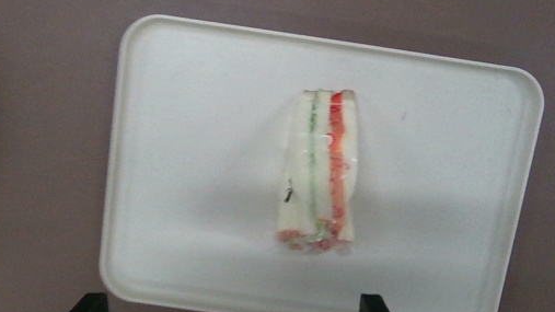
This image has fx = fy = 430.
Longest side of the sandwich — how long? A rough figure will do. Write numbers in words.
fifteen centimetres
Ignore everything else; how wide is the sandwich? A rough figure will do. Write numbers in words.
seven centimetres
the depth at the cream tray? A rough figure will do. Write numbers in words.
thirty-eight centimetres
What's the camera's distance to the sandwich? A rough figure will do. Write numbers in words.
thirty-nine centimetres
